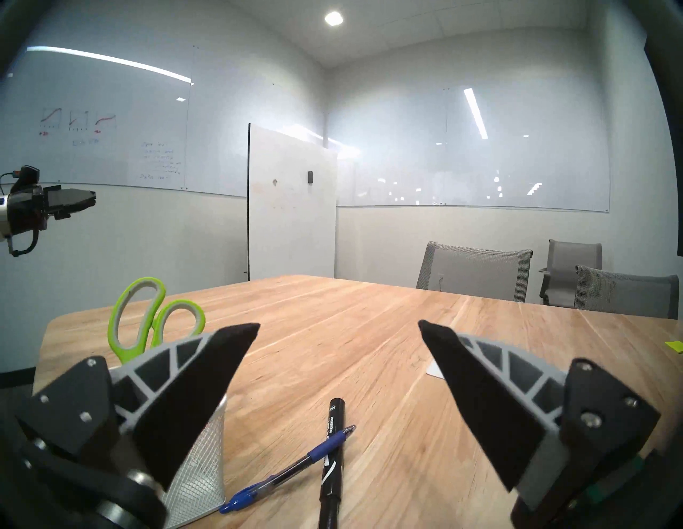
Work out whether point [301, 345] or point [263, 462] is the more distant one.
point [301, 345]
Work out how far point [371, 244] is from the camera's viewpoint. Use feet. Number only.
10.0
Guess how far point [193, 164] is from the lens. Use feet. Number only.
6.3
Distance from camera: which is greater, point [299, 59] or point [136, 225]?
point [299, 59]
